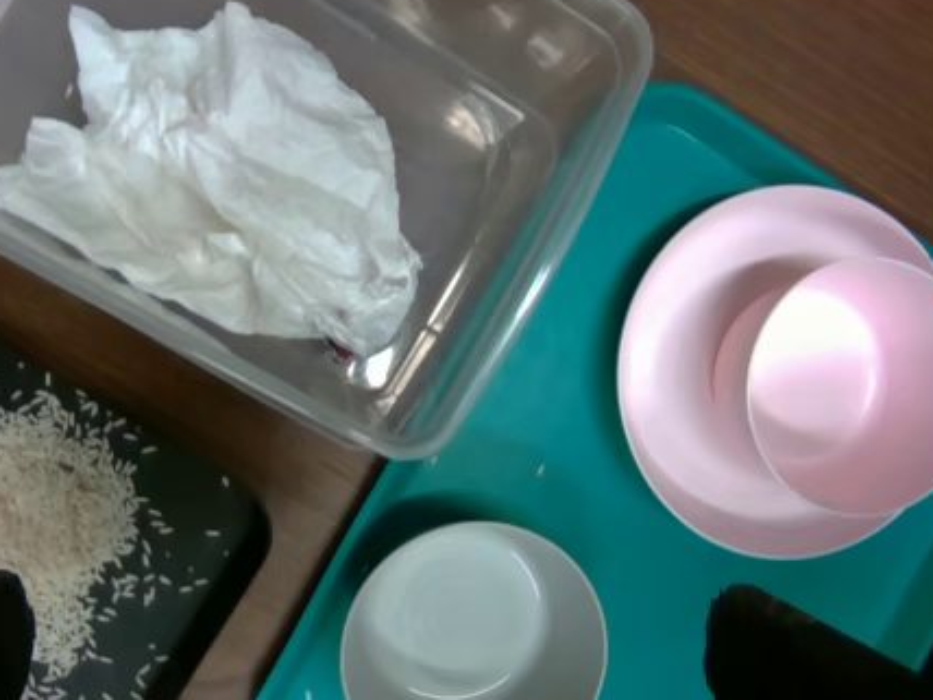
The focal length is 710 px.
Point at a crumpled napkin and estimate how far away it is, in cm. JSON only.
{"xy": [216, 175], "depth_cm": 28.6}
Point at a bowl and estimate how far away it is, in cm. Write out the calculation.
Location: (469, 622)
Endpoints: (343, 636), (607, 636)
Apparent size = 607 − 343 = 264 px
Real size ≈ 12.3 cm
Distance from the camera = focal length × real size ÷ apparent size = 710 × 12.3 ÷ 264 = 33.1 cm
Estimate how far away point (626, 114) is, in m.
0.25
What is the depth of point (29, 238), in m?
0.29
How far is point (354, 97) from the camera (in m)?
0.31
